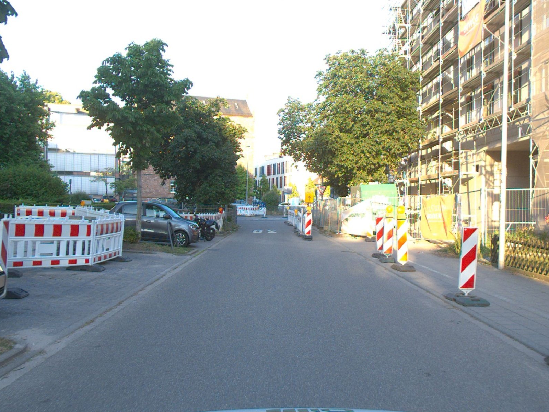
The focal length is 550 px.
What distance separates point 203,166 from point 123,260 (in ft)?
63.5

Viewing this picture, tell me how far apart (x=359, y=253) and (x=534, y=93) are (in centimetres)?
807

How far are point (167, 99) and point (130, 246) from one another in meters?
4.67

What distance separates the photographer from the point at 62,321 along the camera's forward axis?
748 centimetres

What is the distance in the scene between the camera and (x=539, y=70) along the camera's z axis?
1886 centimetres

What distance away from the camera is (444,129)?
33.4 meters

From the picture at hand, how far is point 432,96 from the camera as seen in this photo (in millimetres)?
35633

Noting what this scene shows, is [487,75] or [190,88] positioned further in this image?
[487,75]

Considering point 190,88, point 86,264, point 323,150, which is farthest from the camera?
point 323,150

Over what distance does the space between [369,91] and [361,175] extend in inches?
185

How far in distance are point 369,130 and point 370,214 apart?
6.99m

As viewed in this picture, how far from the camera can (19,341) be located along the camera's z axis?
618cm

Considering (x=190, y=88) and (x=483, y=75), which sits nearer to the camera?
(x=190, y=88)

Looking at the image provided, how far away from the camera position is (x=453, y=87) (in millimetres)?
33348

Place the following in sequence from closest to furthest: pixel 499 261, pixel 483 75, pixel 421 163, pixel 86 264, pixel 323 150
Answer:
pixel 86 264 < pixel 499 261 < pixel 483 75 < pixel 323 150 < pixel 421 163

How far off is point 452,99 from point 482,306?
2316cm

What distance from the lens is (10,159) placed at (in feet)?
140

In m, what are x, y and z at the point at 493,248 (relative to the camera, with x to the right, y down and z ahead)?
(6.06, 1.12, 15.24)

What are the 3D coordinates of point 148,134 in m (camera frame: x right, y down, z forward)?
(-4.05, -2.18, 17.78)

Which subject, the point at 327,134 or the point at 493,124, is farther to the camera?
the point at 327,134

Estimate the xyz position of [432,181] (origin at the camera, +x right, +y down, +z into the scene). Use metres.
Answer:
(10.20, -1.48, 35.54)

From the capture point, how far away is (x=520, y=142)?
76.9ft

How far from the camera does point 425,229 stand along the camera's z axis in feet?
78.3
